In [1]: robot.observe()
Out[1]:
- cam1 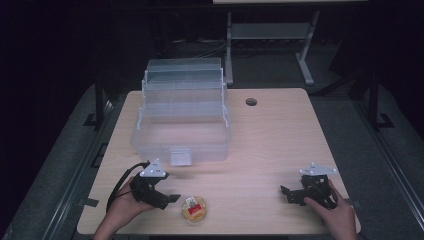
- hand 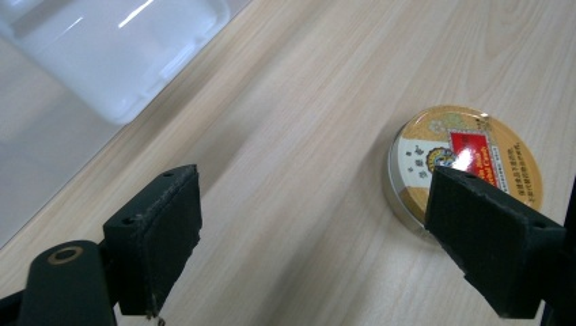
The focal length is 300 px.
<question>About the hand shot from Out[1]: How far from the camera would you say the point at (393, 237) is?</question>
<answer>148mm</answer>
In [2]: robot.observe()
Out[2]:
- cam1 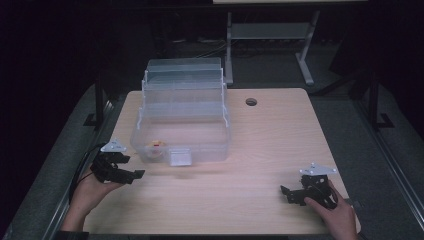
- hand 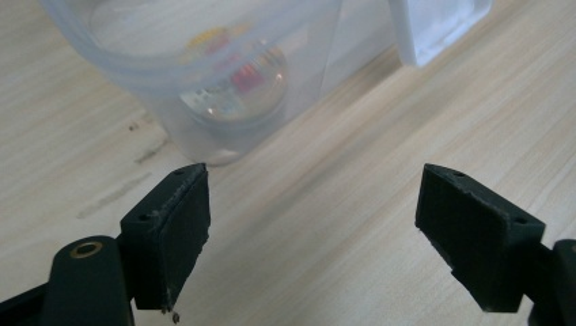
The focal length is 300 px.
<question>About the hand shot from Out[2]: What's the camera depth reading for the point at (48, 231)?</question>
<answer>172mm</answer>
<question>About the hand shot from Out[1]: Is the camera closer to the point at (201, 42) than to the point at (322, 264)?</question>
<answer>yes</answer>
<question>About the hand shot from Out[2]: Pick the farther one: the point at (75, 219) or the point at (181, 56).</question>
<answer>the point at (181, 56)</answer>
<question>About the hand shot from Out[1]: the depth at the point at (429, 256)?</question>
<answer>146mm</answer>
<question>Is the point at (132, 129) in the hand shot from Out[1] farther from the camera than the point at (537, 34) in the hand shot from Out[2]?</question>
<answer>no</answer>
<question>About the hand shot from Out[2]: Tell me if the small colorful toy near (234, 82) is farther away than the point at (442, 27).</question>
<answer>yes</answer>
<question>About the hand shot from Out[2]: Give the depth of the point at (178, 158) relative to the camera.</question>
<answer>191mm</answer>
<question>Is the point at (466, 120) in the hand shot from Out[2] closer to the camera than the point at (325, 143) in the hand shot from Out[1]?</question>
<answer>no</answer>
